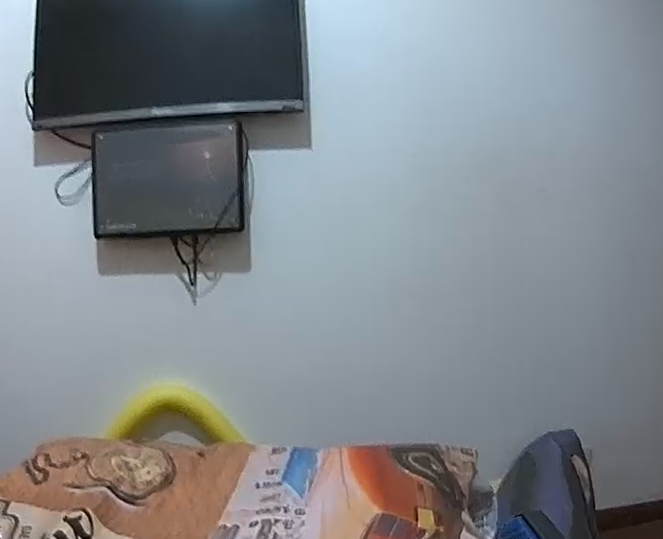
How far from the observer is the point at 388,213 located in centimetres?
158.6

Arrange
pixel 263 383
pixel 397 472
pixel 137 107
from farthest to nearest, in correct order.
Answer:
pixel 263 383, pixel 137 107, pixel 397 472

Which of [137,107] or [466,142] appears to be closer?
[137,107]

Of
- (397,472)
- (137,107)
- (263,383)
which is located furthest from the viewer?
(263,383)

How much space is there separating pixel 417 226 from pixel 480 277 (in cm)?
22.7

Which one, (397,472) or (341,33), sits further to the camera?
(341,33)

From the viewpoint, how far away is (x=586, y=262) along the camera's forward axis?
166.1 centimetres

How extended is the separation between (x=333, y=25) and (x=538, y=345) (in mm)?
1066

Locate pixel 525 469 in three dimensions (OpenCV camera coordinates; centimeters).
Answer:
(55.4, 53.3, 151.9)

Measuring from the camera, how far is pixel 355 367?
1.586 metres

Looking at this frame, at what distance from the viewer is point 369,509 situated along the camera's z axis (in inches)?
26.89

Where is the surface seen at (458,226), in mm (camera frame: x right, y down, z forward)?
(351, -123, 1609)

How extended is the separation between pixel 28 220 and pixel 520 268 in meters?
1.381

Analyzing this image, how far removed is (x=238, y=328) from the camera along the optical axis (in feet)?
5.090

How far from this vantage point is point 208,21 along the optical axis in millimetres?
1456

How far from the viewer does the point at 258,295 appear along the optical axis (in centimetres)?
155.5

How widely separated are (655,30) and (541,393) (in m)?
1.284

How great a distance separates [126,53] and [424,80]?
2.637 ft

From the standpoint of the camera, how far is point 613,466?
170.6 cm

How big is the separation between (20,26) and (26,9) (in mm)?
58

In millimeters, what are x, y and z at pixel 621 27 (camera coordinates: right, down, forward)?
(965, -813, 1665)

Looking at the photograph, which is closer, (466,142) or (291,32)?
(291,32)

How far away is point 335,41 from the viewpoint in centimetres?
156.2
